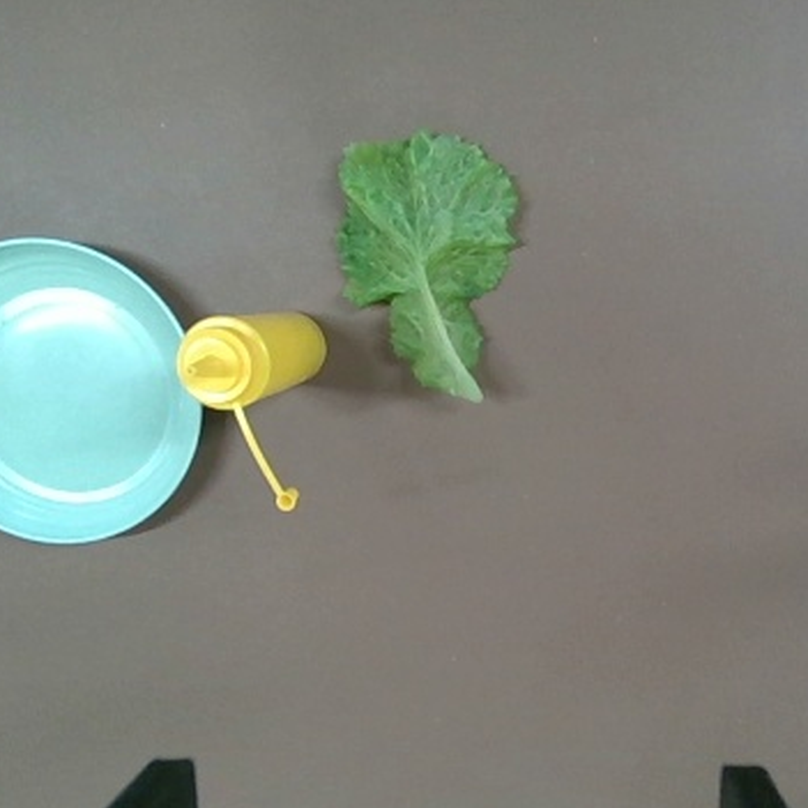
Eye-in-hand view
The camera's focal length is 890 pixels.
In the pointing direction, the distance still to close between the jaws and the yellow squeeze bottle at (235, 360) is 29 cm.
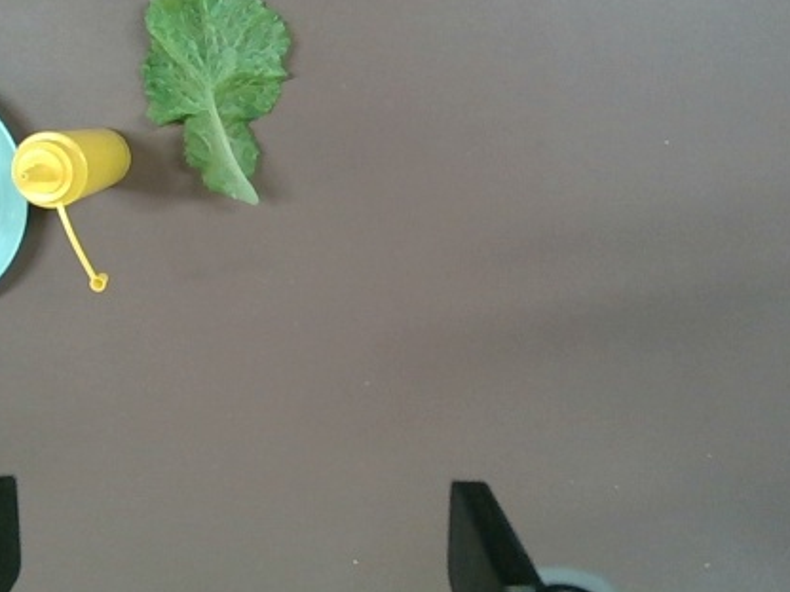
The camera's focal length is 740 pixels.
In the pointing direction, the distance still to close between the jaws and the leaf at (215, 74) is 42 cm.
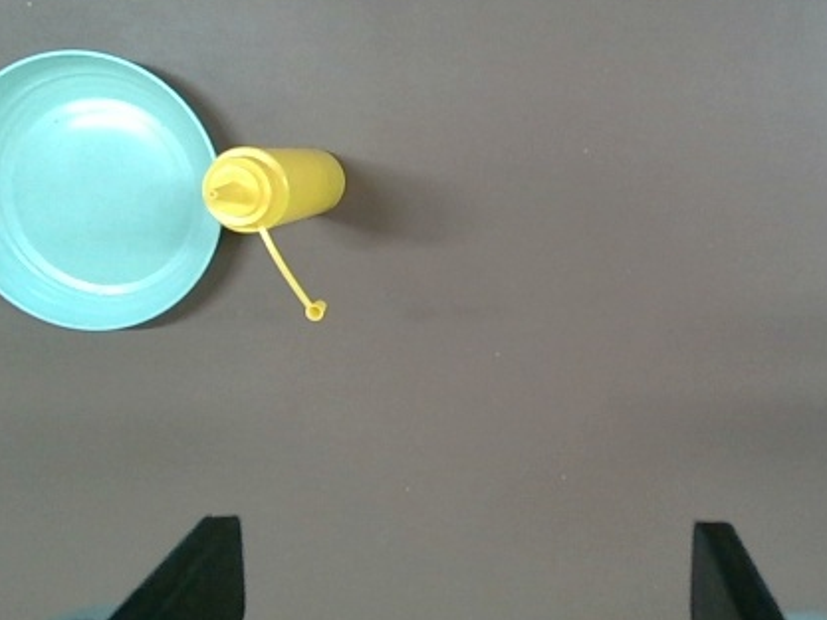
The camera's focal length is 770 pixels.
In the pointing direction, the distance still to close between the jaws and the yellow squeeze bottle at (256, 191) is 26 cm.
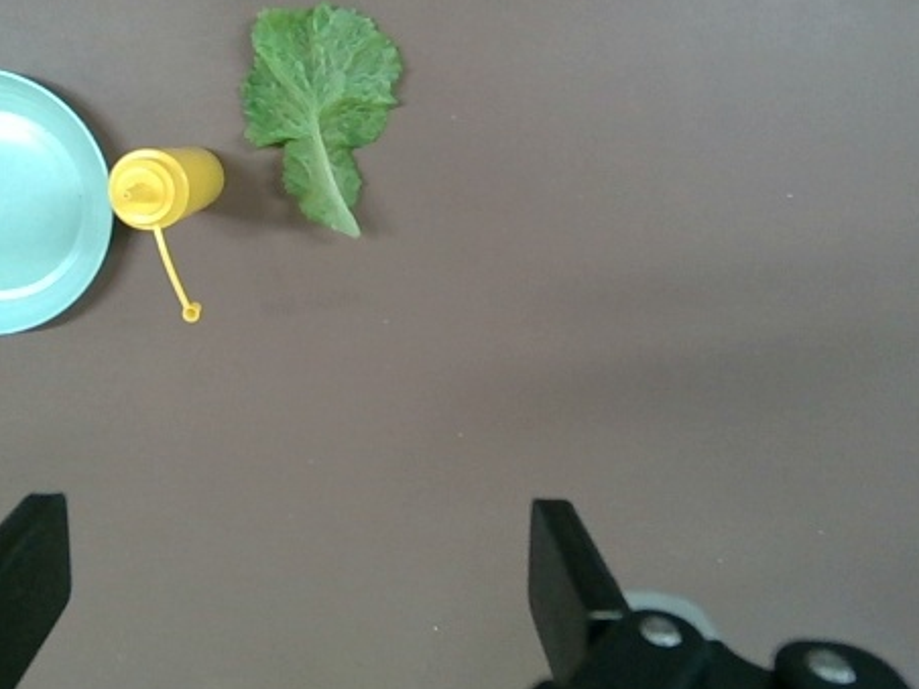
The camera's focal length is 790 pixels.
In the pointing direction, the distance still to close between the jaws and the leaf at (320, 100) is 42 cm.
